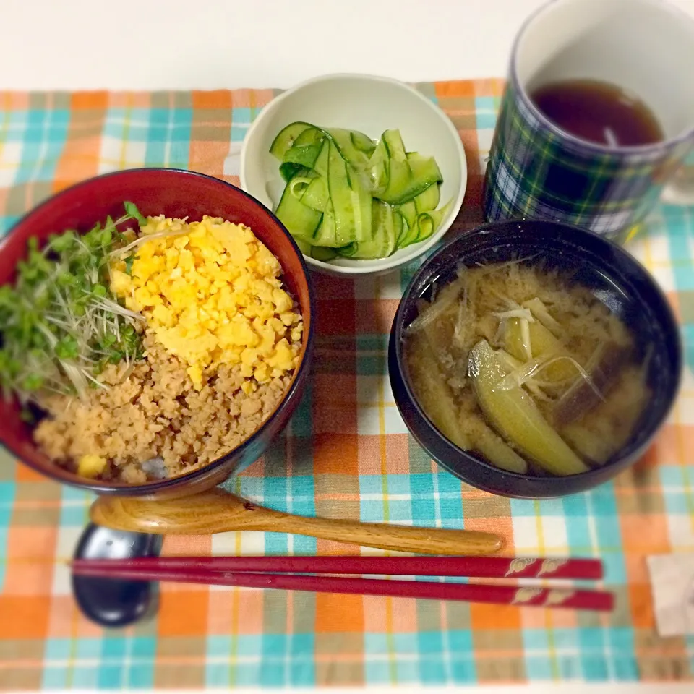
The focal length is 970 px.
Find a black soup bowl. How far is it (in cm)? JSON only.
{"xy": [588, 272], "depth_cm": 38.6}
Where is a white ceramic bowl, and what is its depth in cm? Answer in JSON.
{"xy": [371, 120], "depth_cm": 44.4}
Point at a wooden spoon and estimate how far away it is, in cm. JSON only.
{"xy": [272, 520], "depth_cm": 39.4}
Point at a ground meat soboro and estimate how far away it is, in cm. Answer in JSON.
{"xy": [155, 419], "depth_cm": 36.6}
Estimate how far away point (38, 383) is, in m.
0.35
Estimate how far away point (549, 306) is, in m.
0.39
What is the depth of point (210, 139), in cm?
45.7
